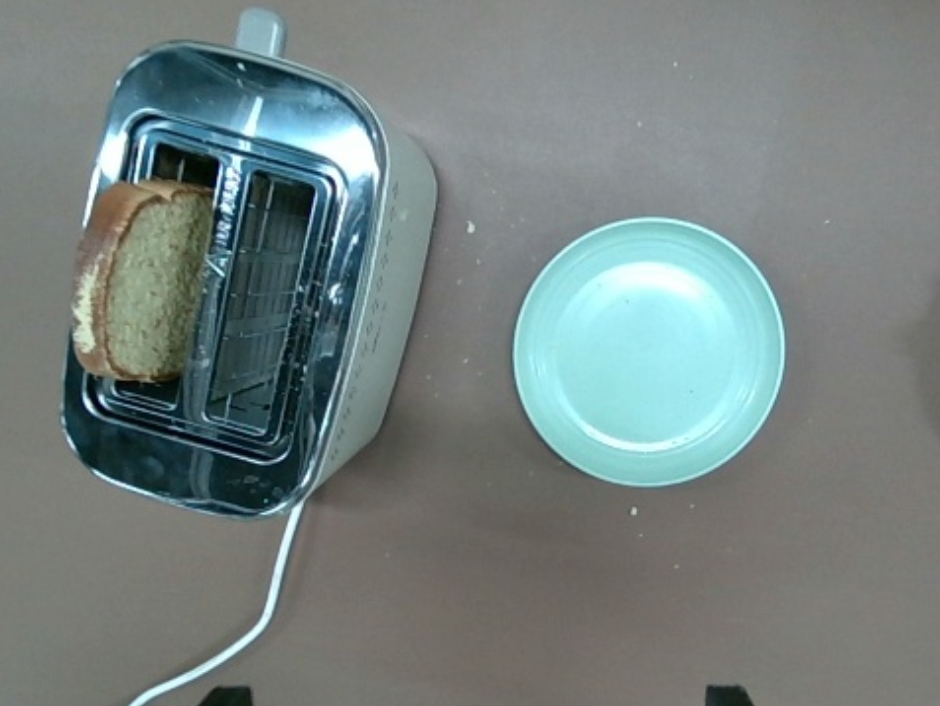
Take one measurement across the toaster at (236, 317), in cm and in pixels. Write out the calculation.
Real span: about 24.5 cm
Opposite edges: (194, 509), (293, 63)
Span in the image = sqrt((293 - 194)^2 + (509 - 63)^2) = 457 px
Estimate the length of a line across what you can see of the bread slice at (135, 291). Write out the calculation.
Real span: about 10.1 cm
Opposite edges: (121, 377), (154, 180)
Span in the image = sqrt((154 - 121)^2 + (377 - 180)^2) = 200 px
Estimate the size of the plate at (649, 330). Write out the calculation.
Real span: about 19.9 cm
Opposite edges: (649, 217), (649, 486)
Span in the image = 486 - 217 = 269 px
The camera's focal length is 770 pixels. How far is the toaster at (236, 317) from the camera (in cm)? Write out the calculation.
Depth = focal length * real span / span in the image = 770 * 24.5 / 457 = 41.3 cm
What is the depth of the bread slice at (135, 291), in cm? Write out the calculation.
Depth = focal length * real span / span in the image = 770 * 10.1 / 200 = 38.9 cm
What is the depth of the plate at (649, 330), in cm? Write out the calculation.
Depth = focal length * real span / span in the image = 770 * 19.9 / 269 = 57.0 cm
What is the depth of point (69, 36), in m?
0.559
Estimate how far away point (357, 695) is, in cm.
64.8
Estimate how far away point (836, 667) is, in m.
0.626
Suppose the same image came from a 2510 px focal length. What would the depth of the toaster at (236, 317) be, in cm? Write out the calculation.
Depth = focal length * real span / span in the image = 2510 * 24.5 / 457 = 134.6 cm
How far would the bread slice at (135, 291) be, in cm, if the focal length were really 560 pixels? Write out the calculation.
Depth = focal length * real span / span in the image = 560 * 10.1 / 200 = 28.3 cm
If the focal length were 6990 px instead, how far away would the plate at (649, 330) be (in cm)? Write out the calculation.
Depth = focal length * real span / span in the image = 6990 * 19.9 / 269 = 517.1 cm
